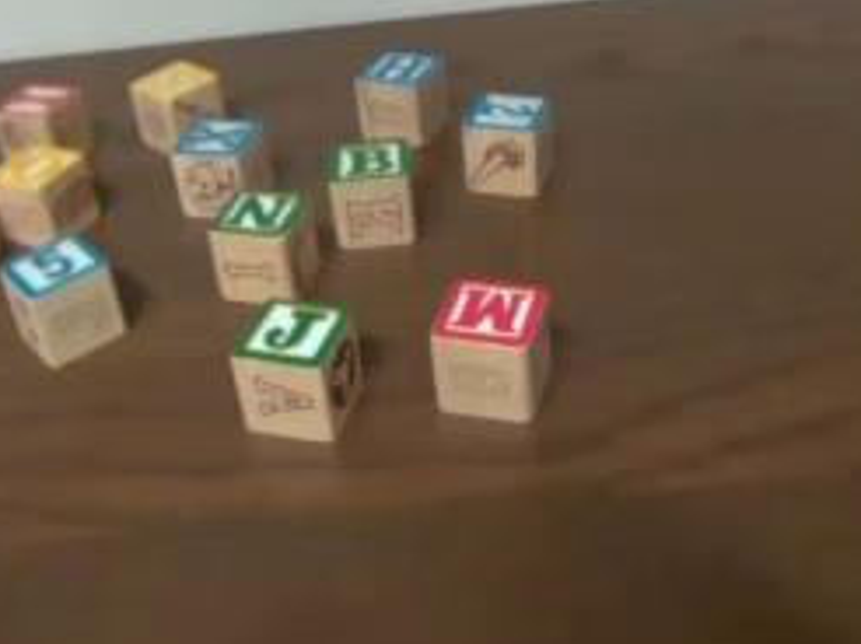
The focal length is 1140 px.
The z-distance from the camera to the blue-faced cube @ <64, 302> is 38.1cm.
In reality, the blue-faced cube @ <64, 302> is 3.5cm wide.
